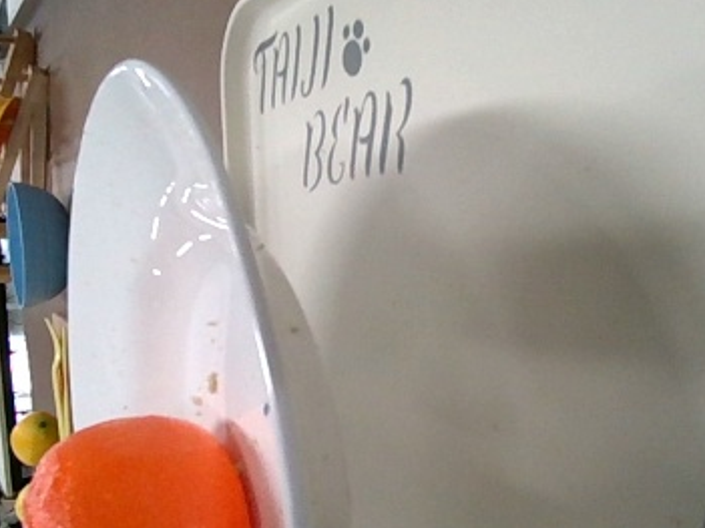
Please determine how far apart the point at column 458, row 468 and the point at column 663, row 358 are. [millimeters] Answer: 86 mm
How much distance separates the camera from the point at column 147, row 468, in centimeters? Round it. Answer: 20 cm
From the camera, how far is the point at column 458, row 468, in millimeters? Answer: 231 mm
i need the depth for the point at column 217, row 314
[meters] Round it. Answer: 0.23 m
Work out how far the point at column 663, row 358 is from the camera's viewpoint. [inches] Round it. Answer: 6 in
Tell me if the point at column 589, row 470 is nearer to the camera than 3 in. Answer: nope
